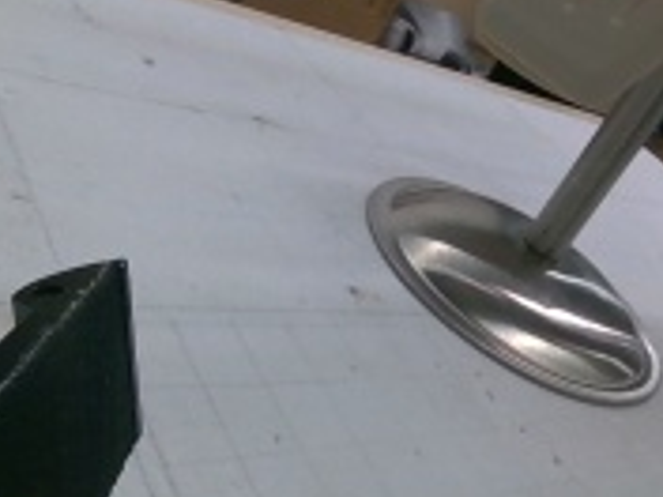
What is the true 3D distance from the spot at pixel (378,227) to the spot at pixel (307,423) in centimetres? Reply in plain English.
Estimated: 13 cm.
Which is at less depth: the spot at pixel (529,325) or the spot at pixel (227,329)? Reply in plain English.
The spot at pixel (227,329) sits closer.
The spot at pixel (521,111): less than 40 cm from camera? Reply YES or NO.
NO
